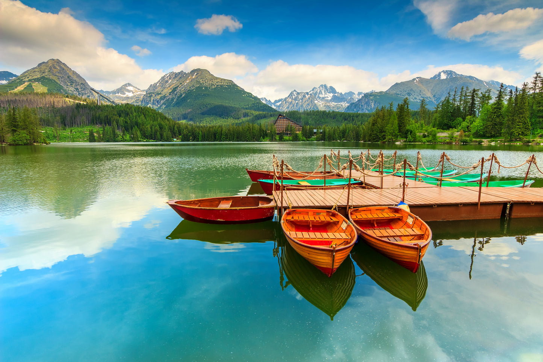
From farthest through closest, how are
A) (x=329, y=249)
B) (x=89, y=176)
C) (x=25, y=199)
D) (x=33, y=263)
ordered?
(x=89, y=176)
(x=25, y=199)
(x=33, y=263)
(x=329, y=249)

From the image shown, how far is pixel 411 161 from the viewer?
146 ft

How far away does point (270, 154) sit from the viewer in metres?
64.1

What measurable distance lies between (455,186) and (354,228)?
1388cm

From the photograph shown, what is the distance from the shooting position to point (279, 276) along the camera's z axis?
905 cm

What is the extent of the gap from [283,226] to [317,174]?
51.2ft

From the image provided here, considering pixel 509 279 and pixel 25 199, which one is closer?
pixel 509 279

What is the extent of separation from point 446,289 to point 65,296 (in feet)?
42.2

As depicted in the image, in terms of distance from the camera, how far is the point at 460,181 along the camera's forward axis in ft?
67.7

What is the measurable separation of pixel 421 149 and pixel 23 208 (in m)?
79.0

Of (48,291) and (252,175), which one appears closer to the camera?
(48,291)

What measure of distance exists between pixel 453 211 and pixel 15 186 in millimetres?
39504

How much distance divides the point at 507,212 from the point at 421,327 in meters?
13.6

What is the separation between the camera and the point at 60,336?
6.20m

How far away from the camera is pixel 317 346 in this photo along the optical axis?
5.81m

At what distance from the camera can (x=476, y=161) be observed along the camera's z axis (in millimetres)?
41031

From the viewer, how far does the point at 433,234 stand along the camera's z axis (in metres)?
12.8

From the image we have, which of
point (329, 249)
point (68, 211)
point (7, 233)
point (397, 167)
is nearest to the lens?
point (329, 249)

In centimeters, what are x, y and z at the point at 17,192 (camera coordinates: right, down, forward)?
(-2400, 110, 2217)

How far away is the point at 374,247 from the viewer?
9633 millimetres

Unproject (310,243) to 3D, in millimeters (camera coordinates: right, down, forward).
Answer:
(1544, 2450, 9289)

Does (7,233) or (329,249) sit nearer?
(329,249)

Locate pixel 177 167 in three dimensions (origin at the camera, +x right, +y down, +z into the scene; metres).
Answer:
(-16.14, -2.39, 40.38)
